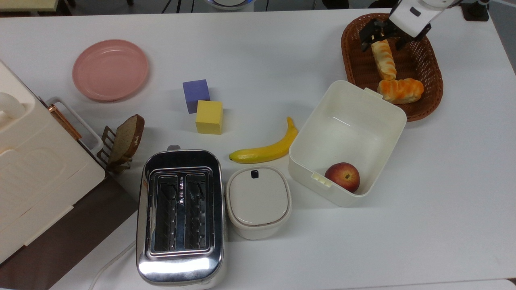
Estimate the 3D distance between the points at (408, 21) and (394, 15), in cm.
2.8
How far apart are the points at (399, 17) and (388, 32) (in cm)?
12.2
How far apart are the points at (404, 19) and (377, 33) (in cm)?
14.2
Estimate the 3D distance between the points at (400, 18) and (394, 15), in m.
0.01
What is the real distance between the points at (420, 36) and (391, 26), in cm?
10.1
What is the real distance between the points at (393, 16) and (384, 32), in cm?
11.8
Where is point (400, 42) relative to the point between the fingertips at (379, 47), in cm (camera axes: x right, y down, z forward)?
4.6, -1.0, -0.9
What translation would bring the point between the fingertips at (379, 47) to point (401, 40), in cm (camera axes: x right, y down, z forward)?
4.7, -1.5, -1.4
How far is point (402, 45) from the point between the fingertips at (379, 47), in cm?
5.2
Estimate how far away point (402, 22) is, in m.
0.67
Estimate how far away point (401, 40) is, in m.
0.86
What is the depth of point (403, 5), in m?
0.67
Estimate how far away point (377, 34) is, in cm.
80.8
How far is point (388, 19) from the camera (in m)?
0.77
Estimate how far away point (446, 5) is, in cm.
66.7
